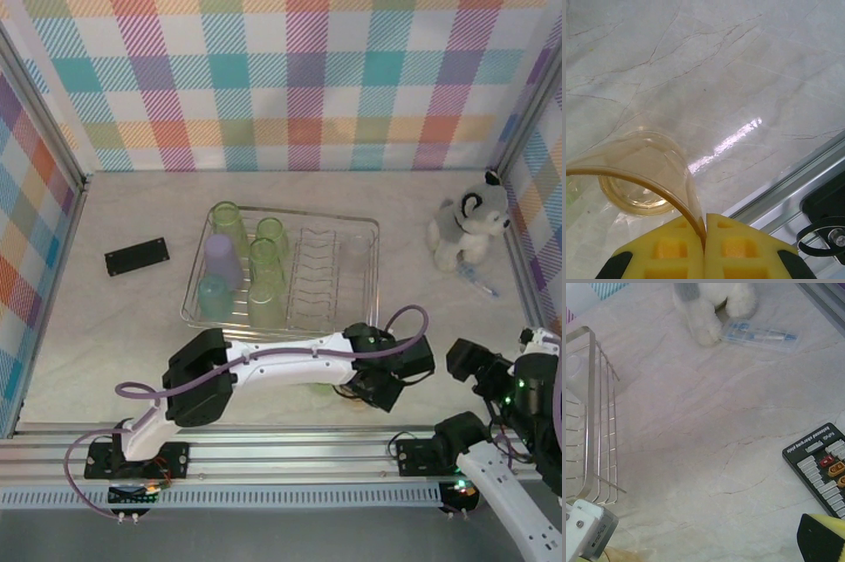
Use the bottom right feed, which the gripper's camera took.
Question: Please estimate how far the black connector board at <841, 471> lies ahead of the gripper tips along its pointing axis.
Answer: 0.158 m

Question: how much left or right till im lined up with the black connector board at <841, 471>
Answer: Right 0.186 m

